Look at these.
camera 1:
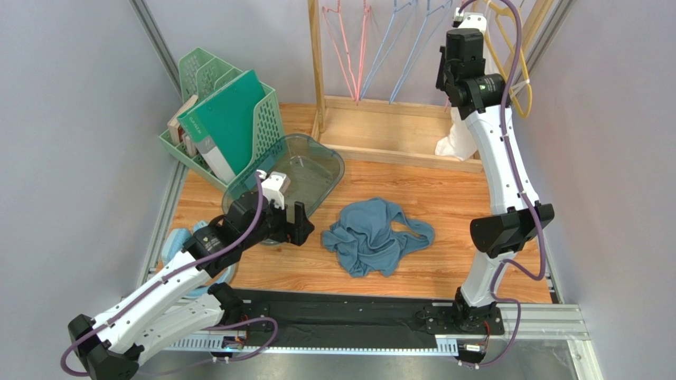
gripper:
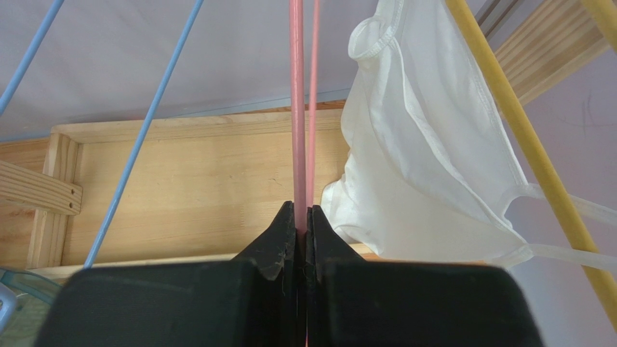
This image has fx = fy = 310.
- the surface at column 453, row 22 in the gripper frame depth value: 21.8 centimeters
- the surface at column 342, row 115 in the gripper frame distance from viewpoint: 47.8 centimeters
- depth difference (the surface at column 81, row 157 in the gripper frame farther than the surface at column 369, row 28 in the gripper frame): 23.8 centimeters
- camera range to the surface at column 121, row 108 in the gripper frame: 52.2 centimeters
